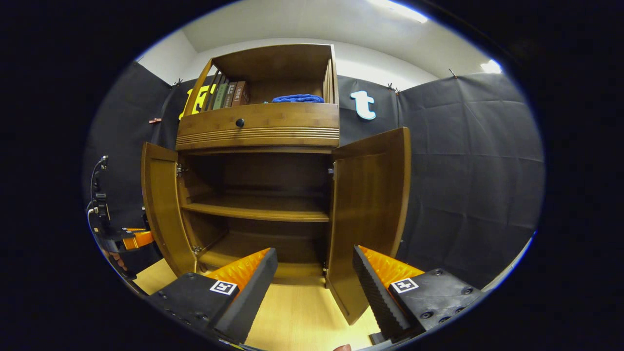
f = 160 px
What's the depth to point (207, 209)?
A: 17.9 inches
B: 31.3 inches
A
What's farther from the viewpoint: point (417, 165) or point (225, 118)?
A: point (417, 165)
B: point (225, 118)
A
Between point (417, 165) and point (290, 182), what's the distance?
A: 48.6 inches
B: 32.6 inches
B
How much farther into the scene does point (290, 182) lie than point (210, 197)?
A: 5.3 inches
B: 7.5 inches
B
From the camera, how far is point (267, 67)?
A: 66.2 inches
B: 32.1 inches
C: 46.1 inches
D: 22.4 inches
D
